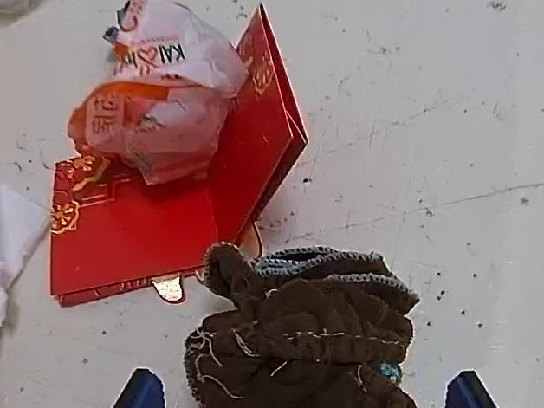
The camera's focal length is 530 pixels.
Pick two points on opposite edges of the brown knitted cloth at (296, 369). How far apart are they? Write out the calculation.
True span ≈ 6.7 cm
Endpoints: (186, 364), (398, 374)
Span in the image = √((398 − 186)² + (374 − 364)²) = 212 px
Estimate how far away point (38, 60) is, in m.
0.307
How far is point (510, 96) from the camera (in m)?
0.269
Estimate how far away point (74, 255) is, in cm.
23.5
